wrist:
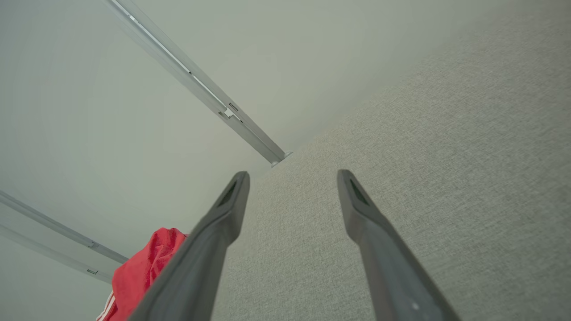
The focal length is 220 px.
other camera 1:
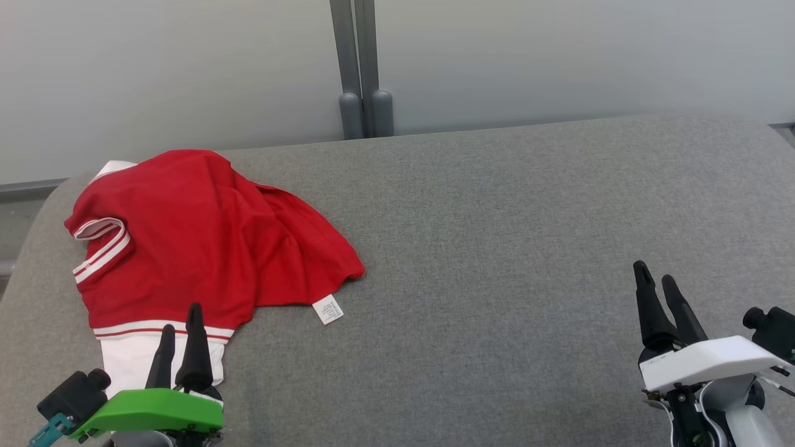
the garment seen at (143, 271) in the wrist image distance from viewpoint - 43.3 cm
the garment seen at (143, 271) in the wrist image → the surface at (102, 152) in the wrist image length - 58.9 cm
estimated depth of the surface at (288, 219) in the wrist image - 31.3 cm
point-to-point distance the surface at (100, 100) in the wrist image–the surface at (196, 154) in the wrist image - 34.1 cm
